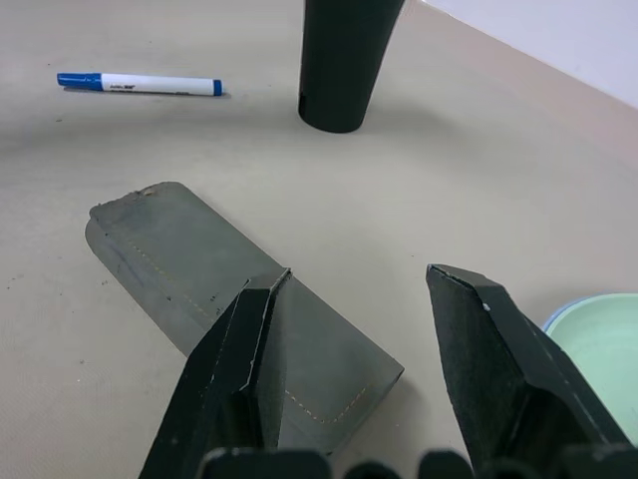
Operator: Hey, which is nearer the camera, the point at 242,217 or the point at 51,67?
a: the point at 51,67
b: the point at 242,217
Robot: b
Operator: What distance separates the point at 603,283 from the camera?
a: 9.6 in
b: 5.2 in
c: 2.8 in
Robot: a
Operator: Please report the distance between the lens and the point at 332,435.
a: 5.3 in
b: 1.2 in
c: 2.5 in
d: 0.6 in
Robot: a
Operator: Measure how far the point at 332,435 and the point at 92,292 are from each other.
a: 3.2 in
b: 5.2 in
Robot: b
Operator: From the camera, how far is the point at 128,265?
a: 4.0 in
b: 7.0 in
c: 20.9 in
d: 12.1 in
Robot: b
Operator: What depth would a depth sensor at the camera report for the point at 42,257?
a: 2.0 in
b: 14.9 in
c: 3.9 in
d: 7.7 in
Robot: d
